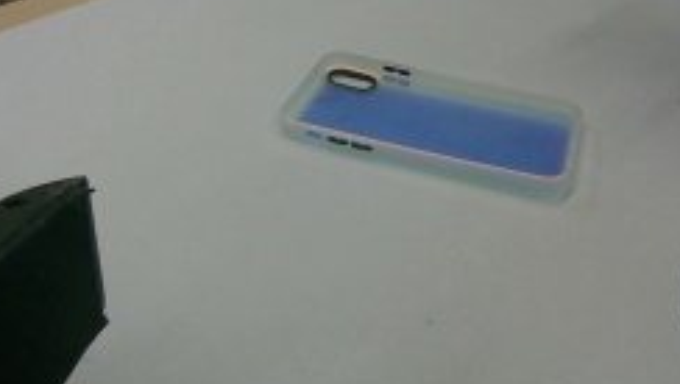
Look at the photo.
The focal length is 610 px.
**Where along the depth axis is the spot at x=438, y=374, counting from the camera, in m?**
Around 0.214 metres.

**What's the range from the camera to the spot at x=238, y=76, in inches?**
Roughly 14.4 inches from the viewpoint.

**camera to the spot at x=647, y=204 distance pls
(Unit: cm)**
28.0 centimetres, roughly.

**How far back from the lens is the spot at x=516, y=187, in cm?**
Its depth is about 28.7 centimetres.

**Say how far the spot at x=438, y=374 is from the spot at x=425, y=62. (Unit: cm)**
I get 22.2 centimetres.

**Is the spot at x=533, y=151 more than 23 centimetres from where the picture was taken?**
yes

